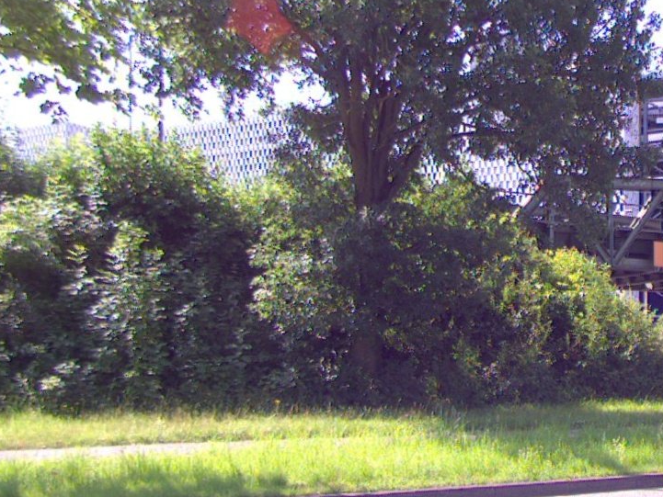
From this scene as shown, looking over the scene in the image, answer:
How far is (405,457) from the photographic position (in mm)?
10724

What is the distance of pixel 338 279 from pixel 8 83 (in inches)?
435

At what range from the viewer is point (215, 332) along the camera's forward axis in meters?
23.0

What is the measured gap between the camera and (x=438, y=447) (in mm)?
11384

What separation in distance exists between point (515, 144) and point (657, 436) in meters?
11.6

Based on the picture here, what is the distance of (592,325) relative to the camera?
24683mm

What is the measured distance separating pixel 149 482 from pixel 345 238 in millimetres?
11587

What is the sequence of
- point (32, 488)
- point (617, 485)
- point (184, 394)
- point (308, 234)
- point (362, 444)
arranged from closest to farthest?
point (32, 488)
point (617, 485)
point (362, 444)
point (184, 394)
point (308, 234)

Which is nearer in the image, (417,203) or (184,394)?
(184,394)

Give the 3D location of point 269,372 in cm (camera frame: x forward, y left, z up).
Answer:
(2187, 138, -281)

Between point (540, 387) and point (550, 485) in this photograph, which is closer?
point (550, 485)

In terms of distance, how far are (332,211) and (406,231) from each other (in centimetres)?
195

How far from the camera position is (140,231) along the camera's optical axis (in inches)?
1003

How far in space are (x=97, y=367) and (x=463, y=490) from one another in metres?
14.1

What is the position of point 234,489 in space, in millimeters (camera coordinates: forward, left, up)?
(9216, 946, -2308)

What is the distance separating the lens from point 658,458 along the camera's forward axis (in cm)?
1096

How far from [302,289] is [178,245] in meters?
5.25

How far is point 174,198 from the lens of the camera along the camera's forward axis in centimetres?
2513

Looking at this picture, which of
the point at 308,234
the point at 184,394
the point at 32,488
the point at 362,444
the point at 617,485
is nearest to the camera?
the point at 32,488

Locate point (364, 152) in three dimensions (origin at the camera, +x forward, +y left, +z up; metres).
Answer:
(22.75, -0.87, 2.23)

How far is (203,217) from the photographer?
84.1 ft

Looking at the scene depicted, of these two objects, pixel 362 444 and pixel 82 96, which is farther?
pixel 362 444

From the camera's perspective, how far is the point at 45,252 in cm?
2252
